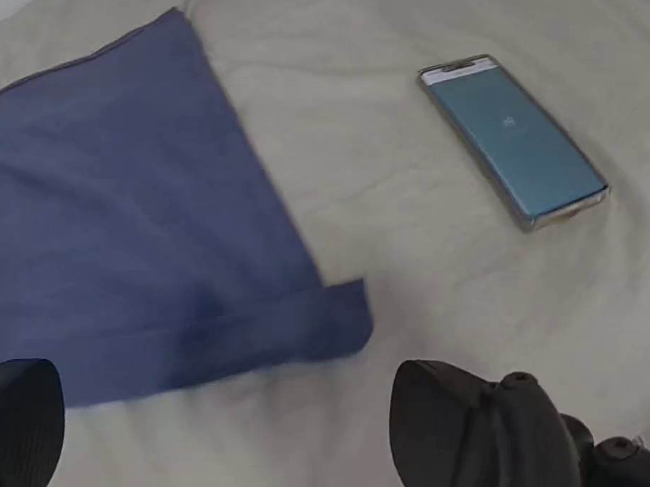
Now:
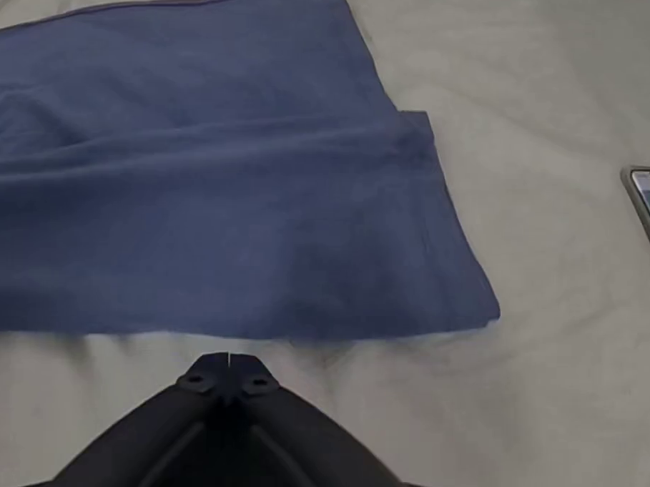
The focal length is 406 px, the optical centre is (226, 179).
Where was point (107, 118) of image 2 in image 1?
[39, 155]
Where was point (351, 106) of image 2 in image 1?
[193, 99]
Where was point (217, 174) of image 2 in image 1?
[109, 167]
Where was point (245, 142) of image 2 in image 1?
[125, 143]
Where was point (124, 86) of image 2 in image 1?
[47, 132]
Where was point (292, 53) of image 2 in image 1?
[154, 76]
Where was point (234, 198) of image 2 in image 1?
[120, 177]
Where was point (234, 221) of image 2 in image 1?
[121, 189]
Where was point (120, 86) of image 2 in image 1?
[44, 132]
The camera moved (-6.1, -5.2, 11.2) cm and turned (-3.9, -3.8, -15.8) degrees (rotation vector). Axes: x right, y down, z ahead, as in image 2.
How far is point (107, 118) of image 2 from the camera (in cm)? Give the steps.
Match in image 1: (39, 155)
Lens distortion: too large to triangulate
Estimated depth ≈ 26.5 cm
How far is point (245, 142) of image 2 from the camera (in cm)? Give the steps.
Match in image 1: (125, 143)
Lens distortion: small
With the camera's turn undone = (125, 143) rotated by (3.9, 3.8, 15.8) degrees = (169, 93)
Parallax in x = 169 - 245 = -76 px
Pixels from centre = 169 - 226 = -57 px
Depth = (focal length × move right - pixels from centre × move ahead) / parallax = (406 × (-6.1) - (-57) × 11.2) / (-76) = (-2476.6 - (-638.4)) / (-76) = -1838.2 / (-76) = 24.2 cm
